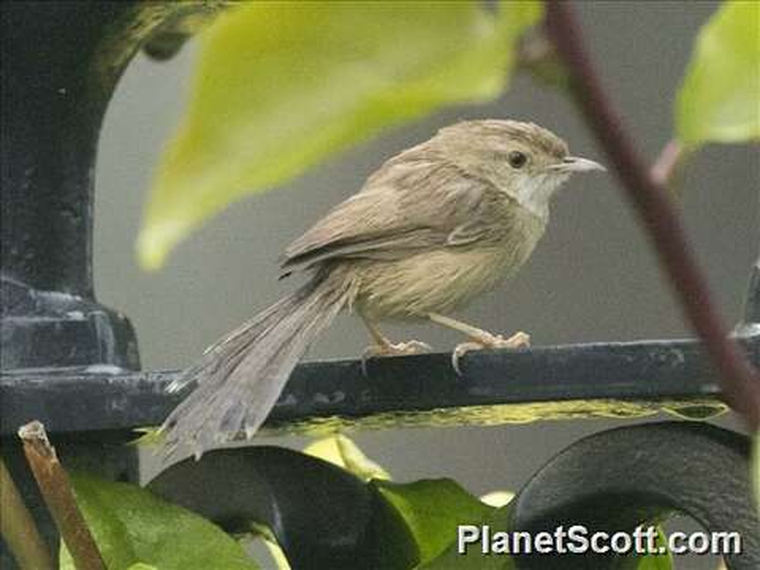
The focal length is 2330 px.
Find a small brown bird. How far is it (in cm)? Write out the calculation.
Location: (390, 266)
Edges: (165, 431), (561, 140)
Size in pixels = √((561 - 165)² + (431 - 140)²) = 491 px
True size ≈ 10.6 cm
Distance = focal length × true size / size in pixels = 2330 × 10.6 / 491 = 50.3 cm
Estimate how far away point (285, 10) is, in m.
0.248
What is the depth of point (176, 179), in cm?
24.4
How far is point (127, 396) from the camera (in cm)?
38.2
